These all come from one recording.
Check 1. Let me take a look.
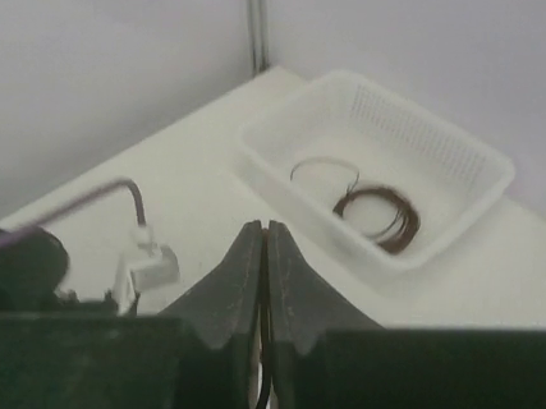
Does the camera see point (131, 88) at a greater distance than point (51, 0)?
yep
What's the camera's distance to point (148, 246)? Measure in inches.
17.9
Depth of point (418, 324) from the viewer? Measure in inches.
25.8
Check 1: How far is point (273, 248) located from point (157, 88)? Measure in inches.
34.7
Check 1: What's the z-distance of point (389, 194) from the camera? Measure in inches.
30.6
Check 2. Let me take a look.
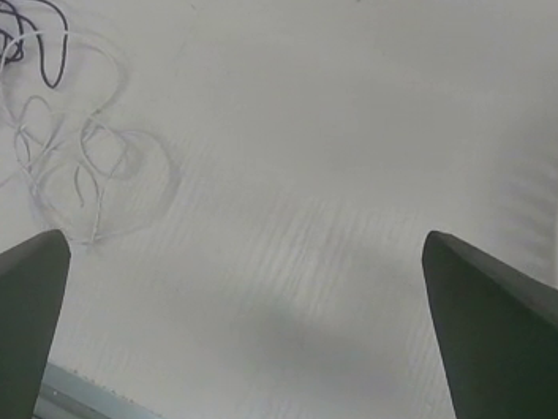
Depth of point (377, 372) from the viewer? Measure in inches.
12.7
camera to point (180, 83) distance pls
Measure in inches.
14.1
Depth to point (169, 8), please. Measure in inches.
14.4
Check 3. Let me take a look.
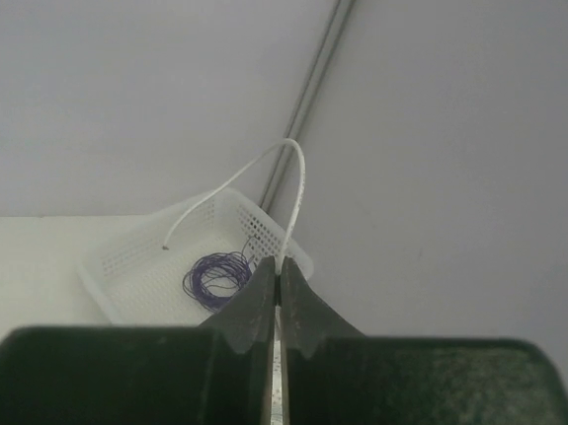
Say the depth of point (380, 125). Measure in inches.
21.8
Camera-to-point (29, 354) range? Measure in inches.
1.2
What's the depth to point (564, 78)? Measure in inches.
13.7
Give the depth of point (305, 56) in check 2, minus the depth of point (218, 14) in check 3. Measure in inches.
-8.8
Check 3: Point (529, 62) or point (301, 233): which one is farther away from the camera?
point (301, 233)
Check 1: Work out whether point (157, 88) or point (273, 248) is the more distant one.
point (157, 88)
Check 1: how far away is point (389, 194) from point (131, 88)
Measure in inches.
19.6
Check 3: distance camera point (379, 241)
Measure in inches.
22.1
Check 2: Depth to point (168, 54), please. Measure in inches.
14.3
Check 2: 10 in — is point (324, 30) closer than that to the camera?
nope
